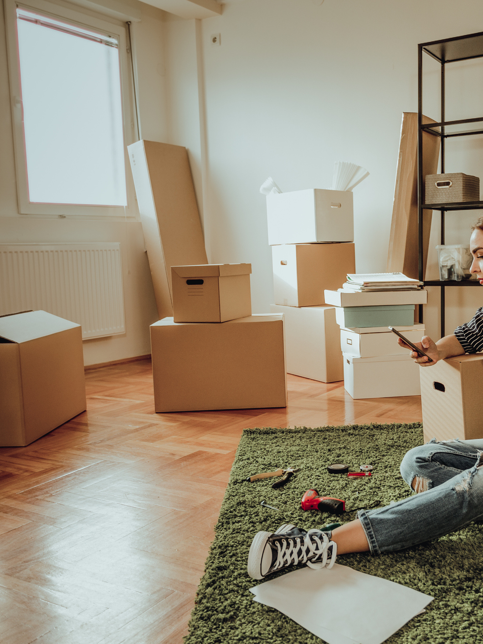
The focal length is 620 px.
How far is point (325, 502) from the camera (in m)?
1.63
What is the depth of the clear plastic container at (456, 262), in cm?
331.8
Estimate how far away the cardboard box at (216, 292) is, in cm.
275.0
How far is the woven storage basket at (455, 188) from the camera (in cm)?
329.5
